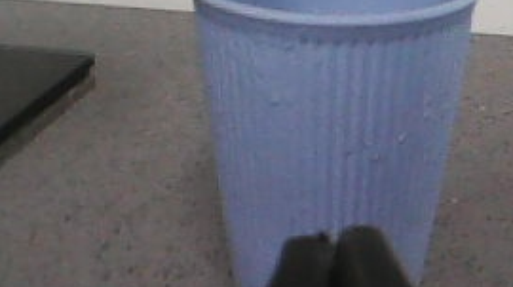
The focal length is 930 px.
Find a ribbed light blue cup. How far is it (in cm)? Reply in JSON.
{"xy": [335, 40], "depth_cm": 22.7}
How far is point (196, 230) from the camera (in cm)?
34.0
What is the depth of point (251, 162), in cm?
25.0
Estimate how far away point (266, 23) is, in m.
0.229
